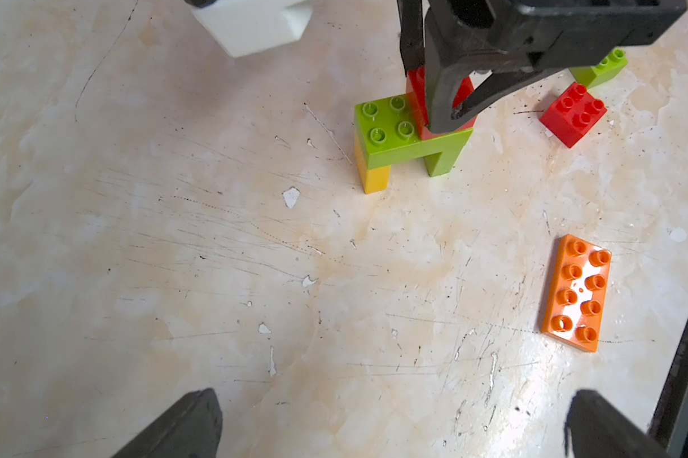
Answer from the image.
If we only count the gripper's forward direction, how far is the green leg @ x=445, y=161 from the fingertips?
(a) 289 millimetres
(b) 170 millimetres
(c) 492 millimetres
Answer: b
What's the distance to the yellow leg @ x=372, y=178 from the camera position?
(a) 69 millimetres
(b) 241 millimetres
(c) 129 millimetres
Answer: b
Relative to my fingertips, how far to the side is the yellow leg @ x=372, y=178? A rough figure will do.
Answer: 8 millimetres to the left
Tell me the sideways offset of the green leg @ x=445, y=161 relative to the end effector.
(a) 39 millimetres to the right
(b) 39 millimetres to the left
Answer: a
